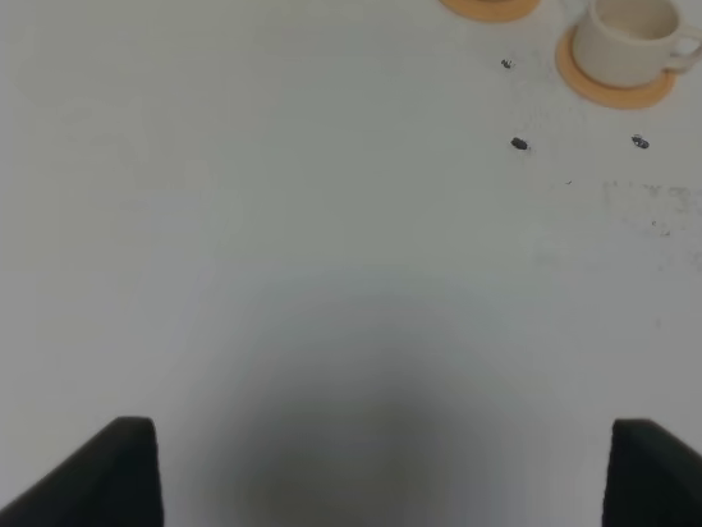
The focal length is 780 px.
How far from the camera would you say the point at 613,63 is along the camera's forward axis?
1.396ft

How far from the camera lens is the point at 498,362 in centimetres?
34.3

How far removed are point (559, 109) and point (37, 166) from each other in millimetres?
281

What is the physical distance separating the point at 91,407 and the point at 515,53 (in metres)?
0.310

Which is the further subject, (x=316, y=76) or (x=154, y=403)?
(x=316, y=76)

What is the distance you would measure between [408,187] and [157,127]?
13.7 cm

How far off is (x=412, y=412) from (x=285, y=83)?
0.208m

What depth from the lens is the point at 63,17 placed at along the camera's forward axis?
1.519 ft

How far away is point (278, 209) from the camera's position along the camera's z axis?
387 mm

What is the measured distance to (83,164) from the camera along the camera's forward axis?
398 mm

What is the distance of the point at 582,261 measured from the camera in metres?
0.377

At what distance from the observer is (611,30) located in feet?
1.480

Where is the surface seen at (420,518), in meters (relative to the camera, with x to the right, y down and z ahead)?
(0.027, 0.098, 0.303)

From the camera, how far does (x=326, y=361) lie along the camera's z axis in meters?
0.340

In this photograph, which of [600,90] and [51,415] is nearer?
[51,415]

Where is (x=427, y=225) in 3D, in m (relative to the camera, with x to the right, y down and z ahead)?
(0.038, -0.019, 0.386)

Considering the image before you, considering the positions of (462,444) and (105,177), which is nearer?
(462,444)

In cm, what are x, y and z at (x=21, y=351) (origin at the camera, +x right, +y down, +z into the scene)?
(-14.0, 3.7, 33.6)

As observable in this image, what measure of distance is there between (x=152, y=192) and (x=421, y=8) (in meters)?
0.212

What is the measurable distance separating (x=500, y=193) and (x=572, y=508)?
161 millimetres

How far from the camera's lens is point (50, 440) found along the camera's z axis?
314mm
